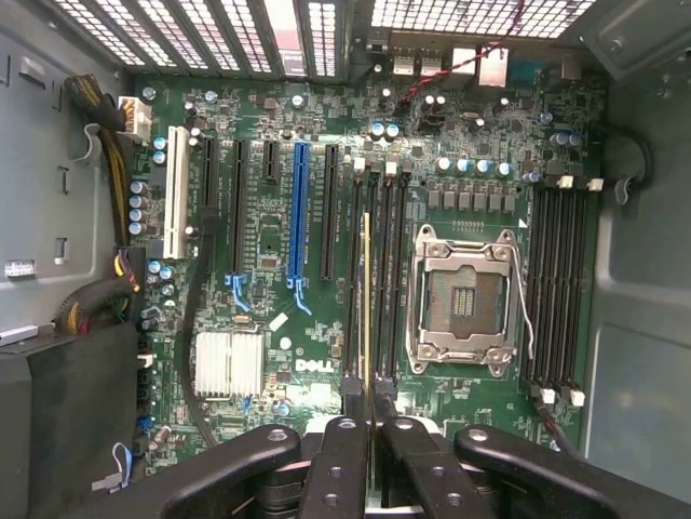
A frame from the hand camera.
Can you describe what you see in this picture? I see the inside of an open computer case with a green Dell motherboard, and my black gripper in the foreground holding a thin, upright strip over the memory slots.
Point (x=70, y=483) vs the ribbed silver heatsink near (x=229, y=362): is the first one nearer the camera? Yes.
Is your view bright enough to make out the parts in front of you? Yes, it's well lit.
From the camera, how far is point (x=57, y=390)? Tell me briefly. Point (x=57, y=390) has a depth from the camera of 7.6 in.
